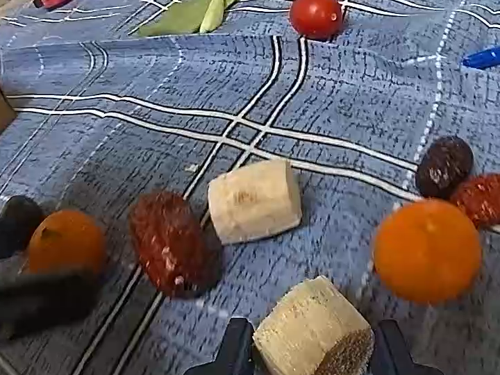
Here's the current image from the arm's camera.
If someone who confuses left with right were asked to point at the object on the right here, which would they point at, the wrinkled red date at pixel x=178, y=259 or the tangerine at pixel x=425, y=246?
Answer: the wrinkled red date
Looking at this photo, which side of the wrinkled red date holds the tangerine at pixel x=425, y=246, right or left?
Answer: right
